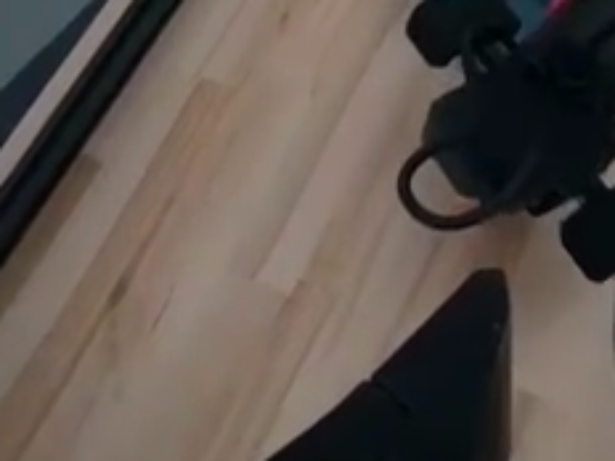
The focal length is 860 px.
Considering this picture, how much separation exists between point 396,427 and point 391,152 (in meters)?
0.50

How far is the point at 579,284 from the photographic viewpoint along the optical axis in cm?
53.0

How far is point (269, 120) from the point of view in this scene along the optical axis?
565mm

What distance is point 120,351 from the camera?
0.52m

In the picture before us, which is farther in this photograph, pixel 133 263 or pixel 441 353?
pixel 133 263

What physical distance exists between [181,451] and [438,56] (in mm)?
262

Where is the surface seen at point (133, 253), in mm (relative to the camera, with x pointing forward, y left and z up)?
(540, 98, -12)

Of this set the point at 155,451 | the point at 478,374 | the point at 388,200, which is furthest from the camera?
the point at 388,200

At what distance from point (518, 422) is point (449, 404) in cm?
46.2

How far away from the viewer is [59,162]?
549 mm

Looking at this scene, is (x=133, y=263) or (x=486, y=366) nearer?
(x=486, y=366)

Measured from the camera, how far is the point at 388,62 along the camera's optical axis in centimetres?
57.8

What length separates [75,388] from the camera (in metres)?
0.52

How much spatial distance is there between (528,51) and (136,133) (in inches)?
11.64

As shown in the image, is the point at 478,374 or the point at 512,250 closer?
the point at 478,374

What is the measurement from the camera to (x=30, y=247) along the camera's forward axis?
1.779 ft

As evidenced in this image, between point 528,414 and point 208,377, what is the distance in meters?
0.19

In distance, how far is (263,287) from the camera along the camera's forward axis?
533 mm

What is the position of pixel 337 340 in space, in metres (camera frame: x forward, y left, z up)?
(0.523, -0.021, -0.065)

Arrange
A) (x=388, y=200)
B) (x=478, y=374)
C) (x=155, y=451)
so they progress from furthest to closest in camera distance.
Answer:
(x=388, y=200), (x=155, y=451), (x=478, y=374)

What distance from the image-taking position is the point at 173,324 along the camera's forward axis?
0.53 m

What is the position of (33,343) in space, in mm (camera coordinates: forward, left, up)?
(526, 149, -62)

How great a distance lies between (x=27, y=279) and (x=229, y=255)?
4.42 inches
